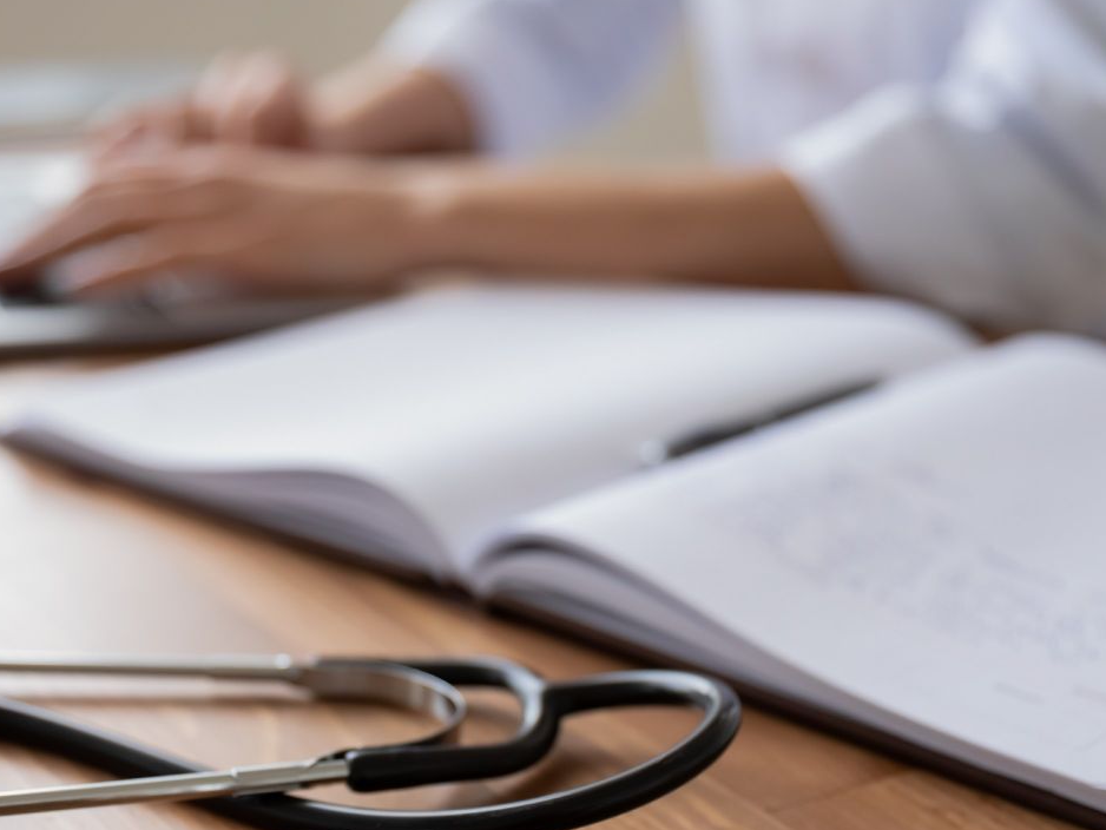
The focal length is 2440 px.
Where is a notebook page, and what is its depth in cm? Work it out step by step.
Location: (491, 393)
Endpoints: (31, 423), (966, 340)
Span in pixels = √((966 - 31)² + (423 - 340)²) = 939 px
Actual span ≈ 32.5 cm
Depth = focal length · actual span / span in pixels = 2440 · 32.5 / 939 = 84.5 cm
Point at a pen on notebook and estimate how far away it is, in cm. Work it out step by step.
Location: (743, 425)
Endpoints: (642, 456), (880, 381)
Span in pixels = √((880 - 642)² + (456 - 381)²) = 250 px
Actual span ≈ 8.0 cm
Depth = focal length · actual span / span in pixels = 2440 · 8.0 / 250 = 78.1 cm
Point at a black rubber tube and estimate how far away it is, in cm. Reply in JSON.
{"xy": [125, 764], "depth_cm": 61.5}
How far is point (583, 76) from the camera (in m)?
1.382
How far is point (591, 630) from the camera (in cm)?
69.4
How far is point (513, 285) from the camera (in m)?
0.987
